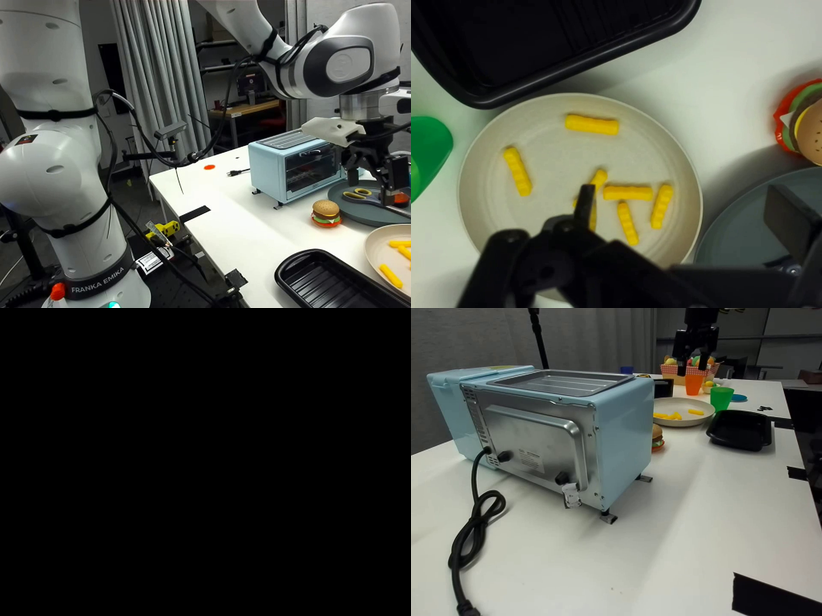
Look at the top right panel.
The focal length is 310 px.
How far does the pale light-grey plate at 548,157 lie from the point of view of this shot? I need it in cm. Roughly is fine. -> 34 centimeters
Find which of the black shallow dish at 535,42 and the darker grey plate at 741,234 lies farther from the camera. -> the darker grey plate
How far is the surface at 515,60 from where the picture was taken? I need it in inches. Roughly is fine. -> 12 inches
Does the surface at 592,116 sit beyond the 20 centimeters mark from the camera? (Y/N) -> Y
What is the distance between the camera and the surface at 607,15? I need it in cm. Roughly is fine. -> 28 centimeters
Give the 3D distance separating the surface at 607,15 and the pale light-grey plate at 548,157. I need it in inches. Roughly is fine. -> 6 inches
